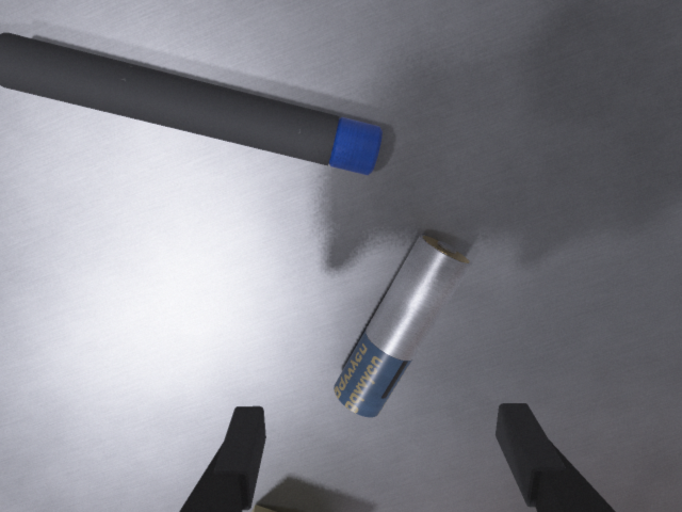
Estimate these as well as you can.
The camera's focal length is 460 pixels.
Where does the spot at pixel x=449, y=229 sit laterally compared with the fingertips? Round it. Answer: Looks like 3 centimetres right.
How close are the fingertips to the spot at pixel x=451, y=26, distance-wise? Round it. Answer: Something like 13 centimetres.
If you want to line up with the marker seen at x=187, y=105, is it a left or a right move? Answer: My answer: left.
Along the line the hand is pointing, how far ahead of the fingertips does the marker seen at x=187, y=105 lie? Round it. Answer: Around 5 centimetres to go.
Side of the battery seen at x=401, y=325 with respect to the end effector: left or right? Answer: From what I can see, right.
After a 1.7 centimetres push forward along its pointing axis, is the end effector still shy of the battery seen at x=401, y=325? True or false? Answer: True
